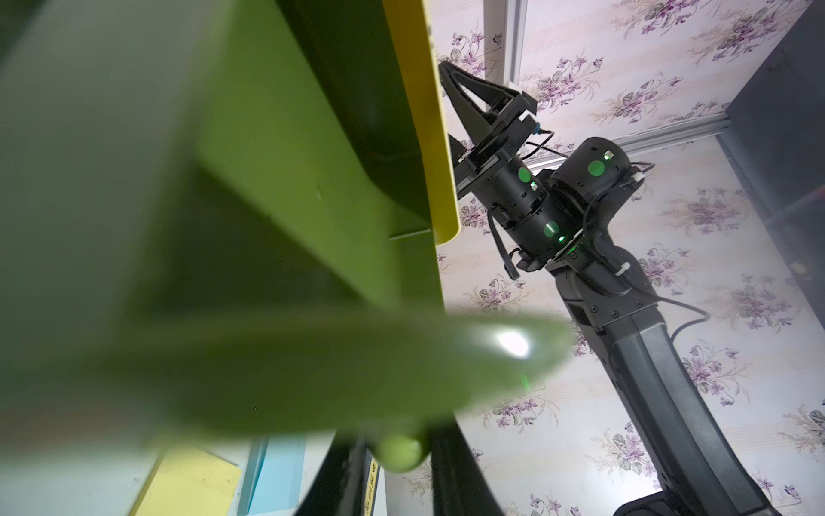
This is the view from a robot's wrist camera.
<question>How far ahead of the fingertips, along the approach axis, is the light blue sticky note located at (276, 493)? Give it in cm. Reply in plain English.</question>
<answer>Close to 9.7 centimetres.</answer>
<question>Which way must you shift to be aligned with the light blue sticky note located at (276, 493): left or right? Reply in plain English.</question>
<answer>Left.</answer>
<question>how about the light blue sticky note located at (276, 493), up or down from the tool axis in the gripper cam? Reply in plain English.</question>
<answer>It's down.</answer>
